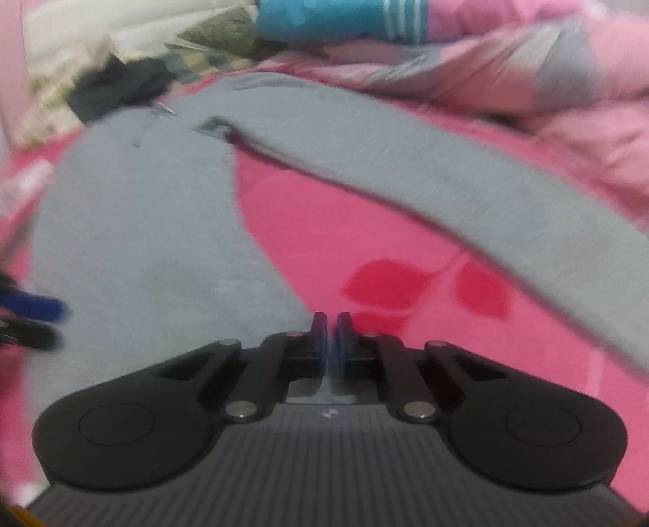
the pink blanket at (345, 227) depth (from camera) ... 0.226 m
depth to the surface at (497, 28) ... 0.349 m
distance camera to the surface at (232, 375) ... 0.078 m
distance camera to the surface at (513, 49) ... 0.314 m
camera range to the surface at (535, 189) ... 0.267 m
